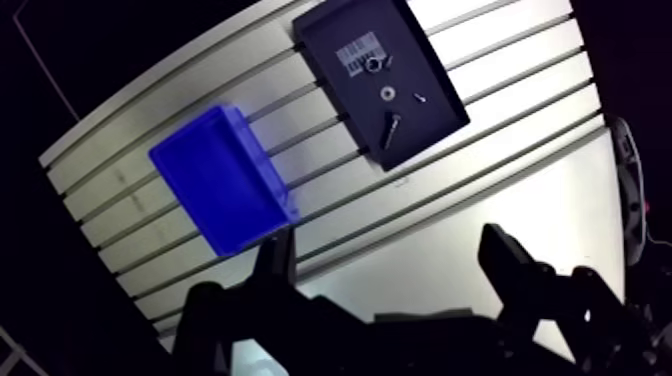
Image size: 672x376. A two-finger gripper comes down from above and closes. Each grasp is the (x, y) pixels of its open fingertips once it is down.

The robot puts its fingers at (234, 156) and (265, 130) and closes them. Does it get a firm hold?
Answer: Yes

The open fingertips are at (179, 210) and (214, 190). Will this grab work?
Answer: Yes

